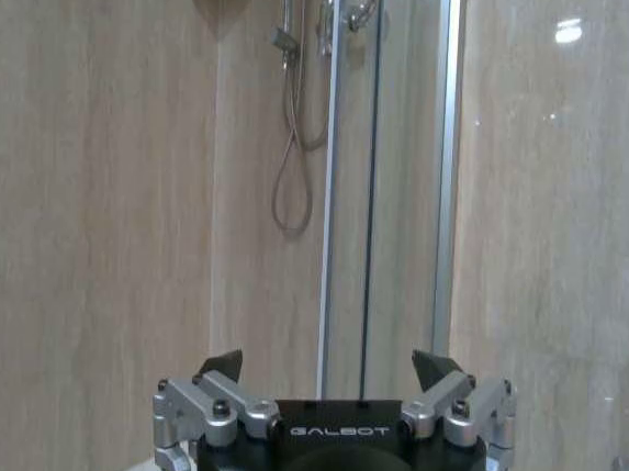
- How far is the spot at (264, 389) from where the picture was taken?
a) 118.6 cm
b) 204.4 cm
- a
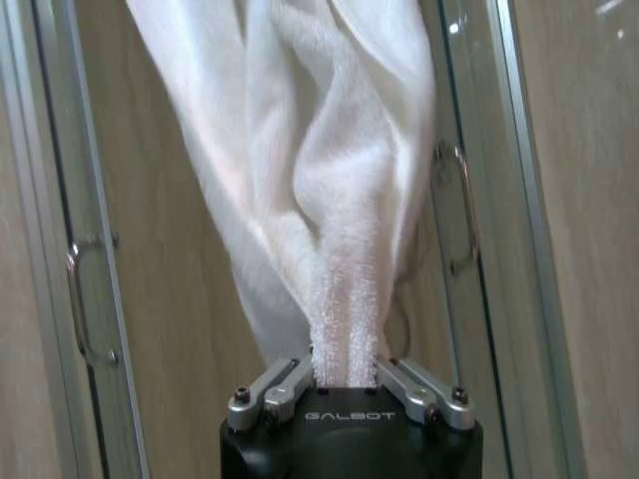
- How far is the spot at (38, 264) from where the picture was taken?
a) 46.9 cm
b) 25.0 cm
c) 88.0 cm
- a
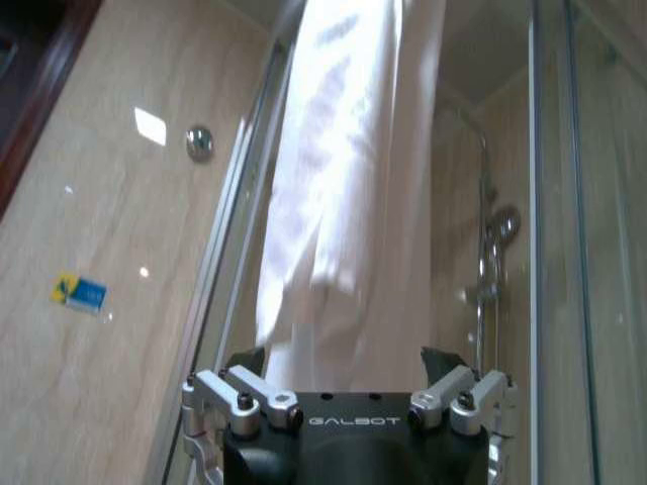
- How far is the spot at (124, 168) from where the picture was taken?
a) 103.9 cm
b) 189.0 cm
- a
